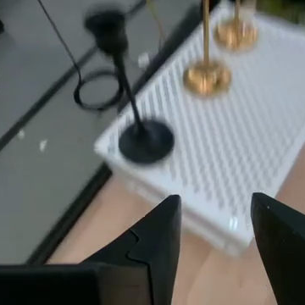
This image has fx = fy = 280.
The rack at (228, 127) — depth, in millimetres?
The distance between the lens and the rack at (228, 127) is 335 mm.
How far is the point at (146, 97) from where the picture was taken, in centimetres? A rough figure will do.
In this image, the depth of the point at (146, 97) is roughly 38 cm.
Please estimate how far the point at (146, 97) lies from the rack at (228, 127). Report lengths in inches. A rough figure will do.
Going straight from the point at (146, 97) to the rack at (228, 127) covers 5 in.
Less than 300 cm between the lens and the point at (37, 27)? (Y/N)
Y
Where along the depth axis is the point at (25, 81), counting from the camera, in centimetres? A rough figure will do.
The point at (25, 81) sits 188 cm from the camera.
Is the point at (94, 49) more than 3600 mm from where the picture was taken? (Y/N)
N
